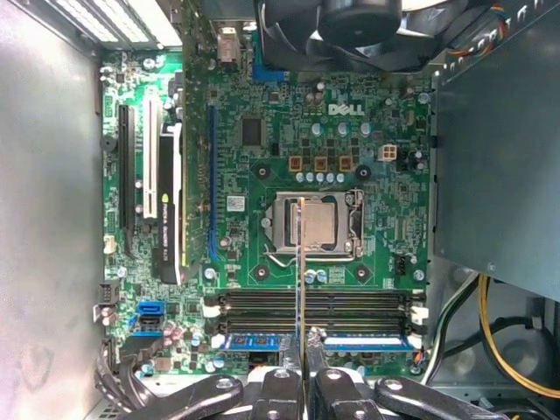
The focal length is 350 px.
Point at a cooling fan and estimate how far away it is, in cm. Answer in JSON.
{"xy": [308, 35], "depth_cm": 17.9}
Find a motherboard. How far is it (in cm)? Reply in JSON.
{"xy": [219, 142], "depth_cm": 25.7}
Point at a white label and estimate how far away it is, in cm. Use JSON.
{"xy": [236, 201], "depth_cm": 25.9}
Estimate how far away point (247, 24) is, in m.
0.22
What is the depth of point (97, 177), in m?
0.26
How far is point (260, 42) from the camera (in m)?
0.17
